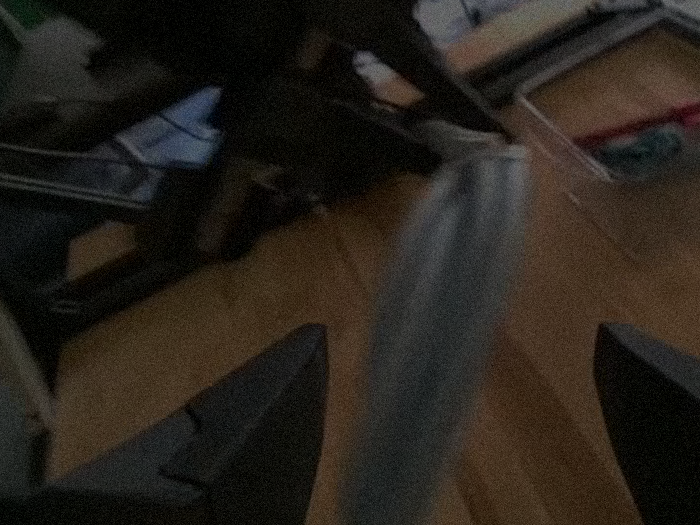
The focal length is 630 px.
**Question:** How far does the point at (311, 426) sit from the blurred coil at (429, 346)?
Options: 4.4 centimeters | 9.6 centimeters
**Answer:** 4.4 centimeters

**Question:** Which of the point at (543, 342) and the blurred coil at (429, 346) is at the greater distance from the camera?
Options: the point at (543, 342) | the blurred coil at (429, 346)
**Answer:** the point at (543, 342)

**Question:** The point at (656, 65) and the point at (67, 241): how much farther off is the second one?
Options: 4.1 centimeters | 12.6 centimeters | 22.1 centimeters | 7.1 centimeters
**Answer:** 22.1 centimeters

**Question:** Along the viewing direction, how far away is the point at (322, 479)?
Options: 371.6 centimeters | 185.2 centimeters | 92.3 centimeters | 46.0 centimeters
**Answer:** 46.0 centimeters

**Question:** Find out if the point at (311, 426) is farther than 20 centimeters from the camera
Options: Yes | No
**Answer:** No

